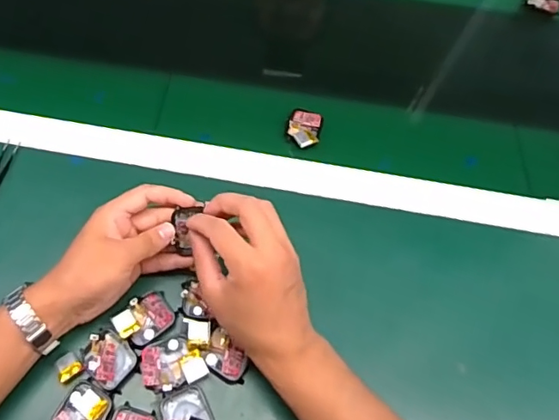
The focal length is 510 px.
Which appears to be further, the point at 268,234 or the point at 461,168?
the point at 461,168

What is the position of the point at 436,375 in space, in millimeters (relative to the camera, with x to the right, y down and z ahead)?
(129, 138, 483)

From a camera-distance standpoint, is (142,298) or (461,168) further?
(461,168)

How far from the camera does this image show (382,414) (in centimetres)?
39.6

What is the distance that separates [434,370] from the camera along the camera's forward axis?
0.486 meters

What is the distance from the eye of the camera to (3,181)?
0.483 meters

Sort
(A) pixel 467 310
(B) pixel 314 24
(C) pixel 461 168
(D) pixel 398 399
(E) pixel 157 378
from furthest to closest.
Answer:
(B) pixel 314 24
(C) pixel 461 168
(A) pixel 467 310
(D) pixel 398 399
(E) pixel 157 378

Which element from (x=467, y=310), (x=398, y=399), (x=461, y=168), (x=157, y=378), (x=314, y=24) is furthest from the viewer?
(x=314, y=24)

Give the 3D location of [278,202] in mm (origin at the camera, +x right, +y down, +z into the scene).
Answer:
(-3, -9, 523)

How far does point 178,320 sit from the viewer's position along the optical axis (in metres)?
0.451

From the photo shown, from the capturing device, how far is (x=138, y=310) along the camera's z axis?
446 mm

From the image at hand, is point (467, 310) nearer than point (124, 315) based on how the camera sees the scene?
No

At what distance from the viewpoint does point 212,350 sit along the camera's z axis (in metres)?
0.447

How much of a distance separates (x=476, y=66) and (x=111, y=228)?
2.586 feet

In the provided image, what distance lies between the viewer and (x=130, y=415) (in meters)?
0.411

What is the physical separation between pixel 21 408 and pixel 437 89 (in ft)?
2.886

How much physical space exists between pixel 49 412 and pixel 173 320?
120mm

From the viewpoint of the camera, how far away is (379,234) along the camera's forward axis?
53.0 cm

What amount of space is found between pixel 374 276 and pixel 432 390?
10.2cm

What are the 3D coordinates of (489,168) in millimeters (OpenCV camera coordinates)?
(218, -47, 586)

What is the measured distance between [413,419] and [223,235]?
0.221 m

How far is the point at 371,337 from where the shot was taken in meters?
0.491

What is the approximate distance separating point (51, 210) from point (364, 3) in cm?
96.5
